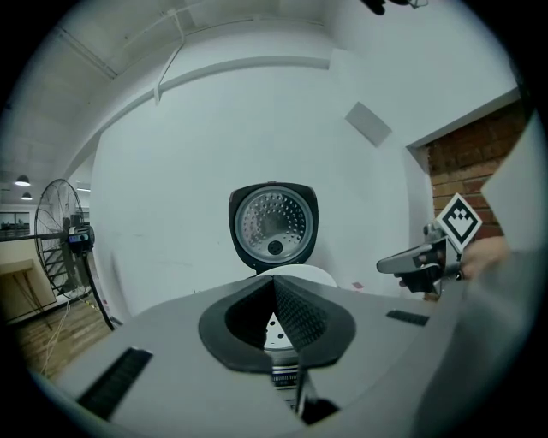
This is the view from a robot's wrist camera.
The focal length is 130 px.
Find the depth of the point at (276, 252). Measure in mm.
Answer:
389 mm.
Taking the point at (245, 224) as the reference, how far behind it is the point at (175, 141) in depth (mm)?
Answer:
181 mm.
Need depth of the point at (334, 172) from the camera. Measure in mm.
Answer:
560 mm.
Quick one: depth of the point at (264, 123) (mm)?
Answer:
559 mm.
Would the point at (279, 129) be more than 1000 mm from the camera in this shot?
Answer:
No.
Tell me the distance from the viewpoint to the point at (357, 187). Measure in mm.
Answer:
560 mm.
